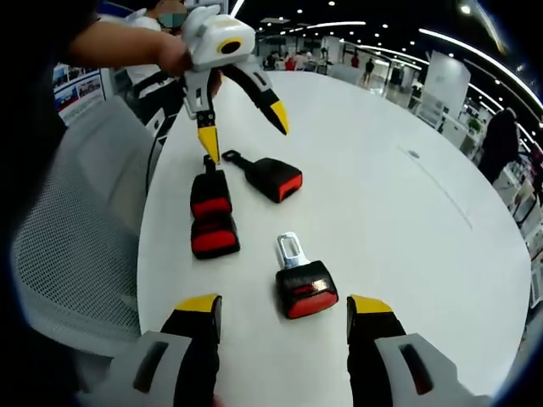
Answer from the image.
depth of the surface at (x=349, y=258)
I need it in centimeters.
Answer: around 19.0 centimeters
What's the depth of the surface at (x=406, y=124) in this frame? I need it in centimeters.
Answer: around 54.3 centimeters
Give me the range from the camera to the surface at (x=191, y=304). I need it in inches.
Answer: around 3.2 inches
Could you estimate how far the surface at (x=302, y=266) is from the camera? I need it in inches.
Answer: around 6.4 inches
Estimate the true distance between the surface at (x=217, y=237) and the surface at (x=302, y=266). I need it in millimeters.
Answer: around 89 millimeters
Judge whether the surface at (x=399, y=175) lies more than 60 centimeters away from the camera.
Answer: no
